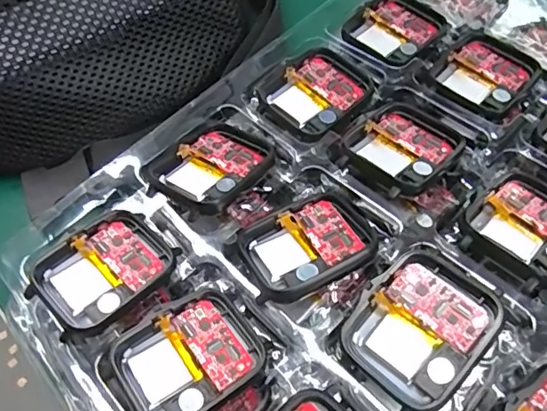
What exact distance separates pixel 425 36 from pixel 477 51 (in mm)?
25

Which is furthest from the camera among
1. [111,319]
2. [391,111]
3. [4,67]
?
[4,67]

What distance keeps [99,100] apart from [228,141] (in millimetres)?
93

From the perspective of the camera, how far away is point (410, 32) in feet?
0.776

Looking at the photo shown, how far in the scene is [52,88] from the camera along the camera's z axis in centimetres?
24.9

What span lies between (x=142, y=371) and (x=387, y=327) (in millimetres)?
80

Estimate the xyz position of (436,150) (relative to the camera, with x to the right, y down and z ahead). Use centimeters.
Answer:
(6.4, -2.2, 19.8)

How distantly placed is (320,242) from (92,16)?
0.540 feet

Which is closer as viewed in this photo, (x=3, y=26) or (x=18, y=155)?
(x=3, y=26)

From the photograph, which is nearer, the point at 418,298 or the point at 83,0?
the point at 418,298

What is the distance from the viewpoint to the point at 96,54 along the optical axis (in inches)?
10.01

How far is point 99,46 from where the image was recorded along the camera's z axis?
25.4cm

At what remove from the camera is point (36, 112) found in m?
0.251

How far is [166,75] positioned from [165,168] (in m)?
0.093

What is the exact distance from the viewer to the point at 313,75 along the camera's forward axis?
22.4 cm

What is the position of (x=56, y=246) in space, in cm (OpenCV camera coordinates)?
(-8.0, 1.5, 18.3)

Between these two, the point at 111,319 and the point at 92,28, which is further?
the point at 92,28

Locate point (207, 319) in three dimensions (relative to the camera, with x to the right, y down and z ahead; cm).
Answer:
(-2.3, 3.9, 17.0)

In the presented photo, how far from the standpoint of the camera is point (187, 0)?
265 mm

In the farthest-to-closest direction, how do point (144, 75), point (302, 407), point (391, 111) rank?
point (144, 75)
point (391, 111)
point (302, 407)

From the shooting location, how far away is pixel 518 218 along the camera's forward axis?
176 mm

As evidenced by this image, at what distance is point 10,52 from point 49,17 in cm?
2.5

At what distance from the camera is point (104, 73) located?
0.848 feet
